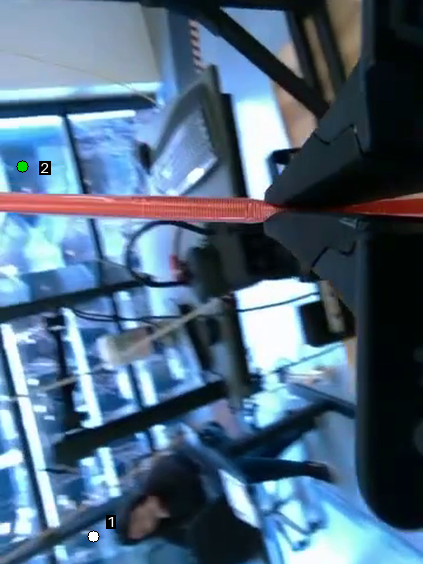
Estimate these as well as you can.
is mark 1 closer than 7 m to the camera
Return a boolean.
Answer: True
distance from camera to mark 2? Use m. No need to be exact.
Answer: 2.9
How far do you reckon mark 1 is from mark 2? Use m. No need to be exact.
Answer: 2.8
